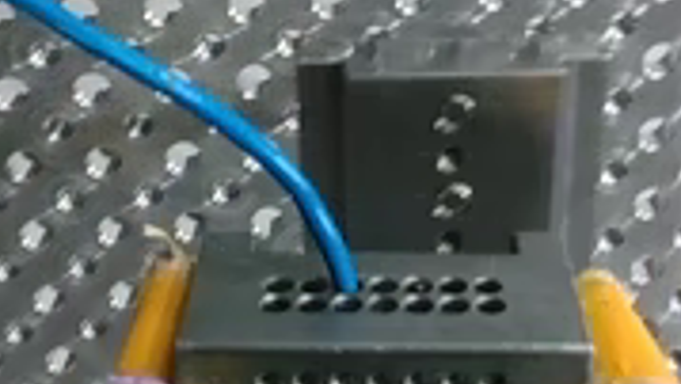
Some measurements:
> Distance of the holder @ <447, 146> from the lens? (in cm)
around 16.1 centimetres
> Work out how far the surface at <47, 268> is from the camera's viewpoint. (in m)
around 0.307 metres
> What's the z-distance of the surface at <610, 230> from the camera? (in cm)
around 30.2 centimetres
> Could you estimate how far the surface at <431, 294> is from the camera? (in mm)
around 120 millimetres
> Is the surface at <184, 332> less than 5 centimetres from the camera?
no
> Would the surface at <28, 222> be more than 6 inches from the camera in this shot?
yes
